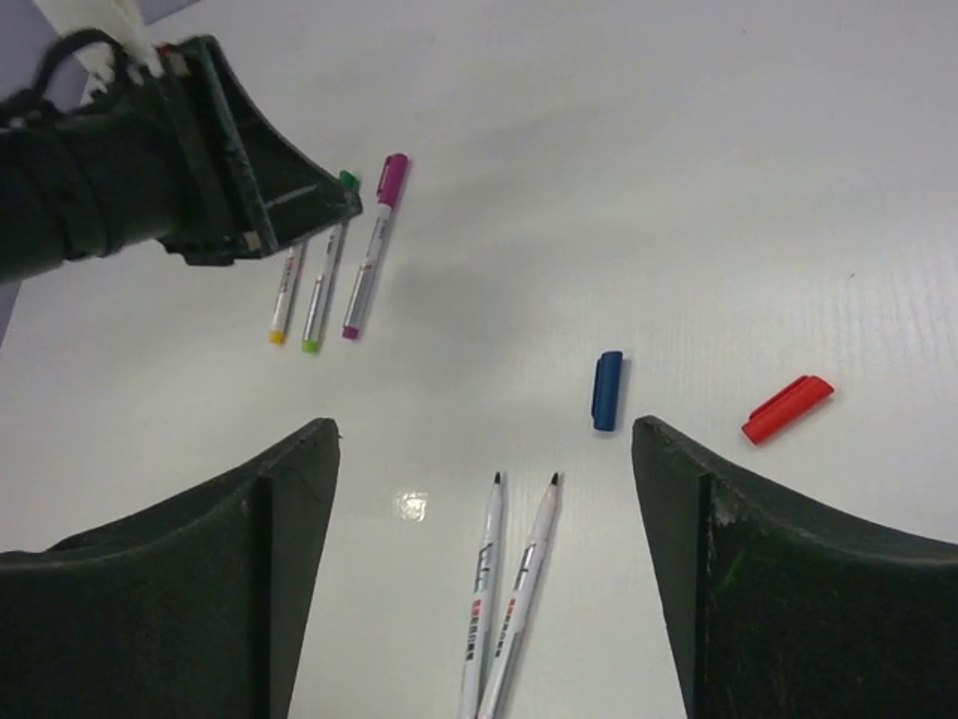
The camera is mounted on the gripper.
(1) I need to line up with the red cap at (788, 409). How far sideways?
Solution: Roughly 13.6 cm to the right.
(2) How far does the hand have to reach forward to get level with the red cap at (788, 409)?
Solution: Still 6.9 cm.
